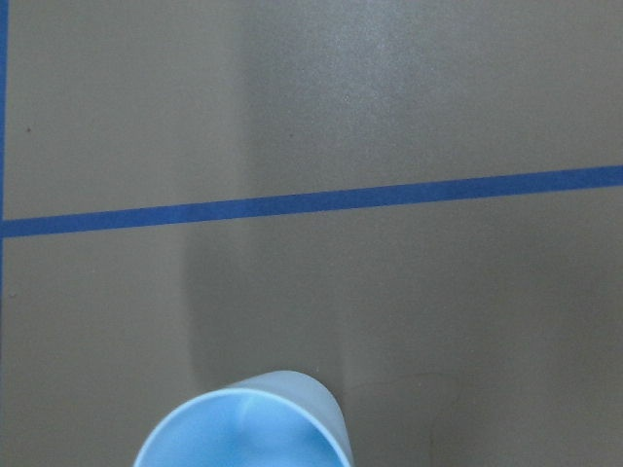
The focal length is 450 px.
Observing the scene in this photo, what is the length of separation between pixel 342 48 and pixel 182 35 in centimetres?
9.1

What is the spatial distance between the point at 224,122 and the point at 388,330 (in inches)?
5.52

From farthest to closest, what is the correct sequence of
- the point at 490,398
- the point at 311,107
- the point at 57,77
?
the point at 57,77 → the point at 311,107 → the point at 490,398

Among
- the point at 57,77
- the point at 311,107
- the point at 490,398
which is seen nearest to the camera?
the point at 490,398

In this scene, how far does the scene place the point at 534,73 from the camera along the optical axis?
0.226 metres

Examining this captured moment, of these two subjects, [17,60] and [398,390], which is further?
[17,60]

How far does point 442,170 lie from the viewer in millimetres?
227

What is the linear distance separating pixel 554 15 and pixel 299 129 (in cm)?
14.2

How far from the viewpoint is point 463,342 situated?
0.714 feet

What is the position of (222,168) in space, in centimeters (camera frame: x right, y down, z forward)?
(-4.8, -3.4, 24.2)

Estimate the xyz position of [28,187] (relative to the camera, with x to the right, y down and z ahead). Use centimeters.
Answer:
(-16.2, -2.5, 25.6)

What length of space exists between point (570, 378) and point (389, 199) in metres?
0.120

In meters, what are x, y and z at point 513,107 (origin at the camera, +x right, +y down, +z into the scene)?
(0.101, -0.063, 0.225)

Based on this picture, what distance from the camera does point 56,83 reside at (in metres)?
0.260

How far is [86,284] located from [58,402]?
0.064 meters

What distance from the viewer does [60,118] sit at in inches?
10.14

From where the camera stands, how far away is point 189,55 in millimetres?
251

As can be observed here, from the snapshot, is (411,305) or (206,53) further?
(206,53)

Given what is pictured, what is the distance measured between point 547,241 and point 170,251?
19.1 cm

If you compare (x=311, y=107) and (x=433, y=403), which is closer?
(x=433, y=403)

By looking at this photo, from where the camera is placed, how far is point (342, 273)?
22.8 centimetres

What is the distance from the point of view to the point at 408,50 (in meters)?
0.235

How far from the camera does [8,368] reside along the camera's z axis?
0.246 metres
